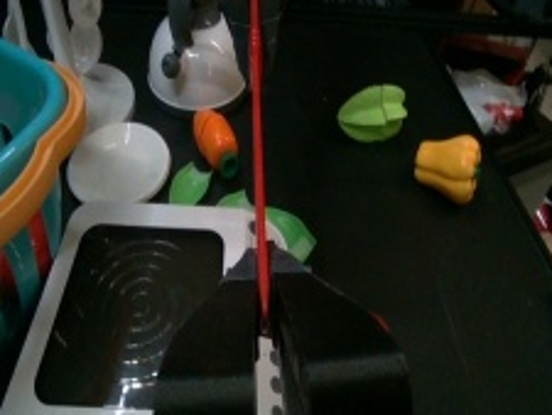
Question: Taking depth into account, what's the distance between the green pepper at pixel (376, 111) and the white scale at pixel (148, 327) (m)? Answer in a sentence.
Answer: Measured point to point, the green pepper and the white scale are 0.302 meters apart.

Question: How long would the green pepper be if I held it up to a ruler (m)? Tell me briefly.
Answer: Physically, the green pepper is about 0.074 meters in length.

